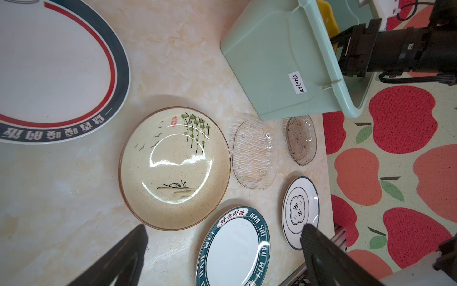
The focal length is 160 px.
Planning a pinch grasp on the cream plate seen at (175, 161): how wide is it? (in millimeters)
roughly 175 mm
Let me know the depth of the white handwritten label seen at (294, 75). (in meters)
roughly 0.270 m
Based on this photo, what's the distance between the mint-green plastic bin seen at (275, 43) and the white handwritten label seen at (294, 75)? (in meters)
roughly 0.059 m
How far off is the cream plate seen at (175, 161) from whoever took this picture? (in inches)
roughly 10.7 in
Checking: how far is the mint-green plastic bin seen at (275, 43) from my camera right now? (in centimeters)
roughly 25.8 cm
